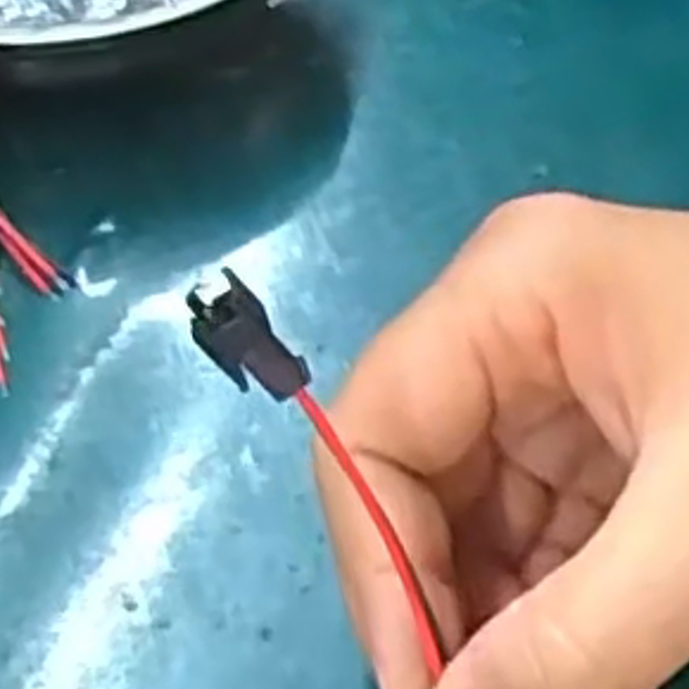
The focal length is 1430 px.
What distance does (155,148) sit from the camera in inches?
13.91

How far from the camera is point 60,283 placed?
1.051 ft

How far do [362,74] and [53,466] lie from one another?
142 mm

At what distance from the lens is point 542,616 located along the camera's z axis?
0.658 feet

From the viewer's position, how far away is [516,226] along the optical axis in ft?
0.723

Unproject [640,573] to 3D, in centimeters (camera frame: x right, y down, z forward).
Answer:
(4.1, 3.1, 19.7)

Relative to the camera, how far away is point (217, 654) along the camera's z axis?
25.8cm

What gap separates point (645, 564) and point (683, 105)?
0.624 feet

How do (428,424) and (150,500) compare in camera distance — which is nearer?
(428,424)

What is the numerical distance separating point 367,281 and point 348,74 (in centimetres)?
7.5

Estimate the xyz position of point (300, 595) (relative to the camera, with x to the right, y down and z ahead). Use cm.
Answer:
(-0.8, 4.5, 26.4)

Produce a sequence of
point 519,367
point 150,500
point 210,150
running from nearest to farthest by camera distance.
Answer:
point 519,367
point 150,500
point 210,150

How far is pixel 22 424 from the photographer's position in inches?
11.58

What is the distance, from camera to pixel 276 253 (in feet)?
1.087

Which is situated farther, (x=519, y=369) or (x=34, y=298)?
(x=34, y=298)

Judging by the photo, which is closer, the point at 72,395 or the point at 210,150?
the point at 72,395

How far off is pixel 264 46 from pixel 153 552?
0.158m

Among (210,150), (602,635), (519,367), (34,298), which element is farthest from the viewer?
(210,150)

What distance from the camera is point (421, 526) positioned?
0.219 metres

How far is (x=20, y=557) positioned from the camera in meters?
0.271

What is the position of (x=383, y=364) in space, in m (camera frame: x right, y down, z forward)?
(0.006, 0.003, 0.221)

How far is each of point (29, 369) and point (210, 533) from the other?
0.061 m
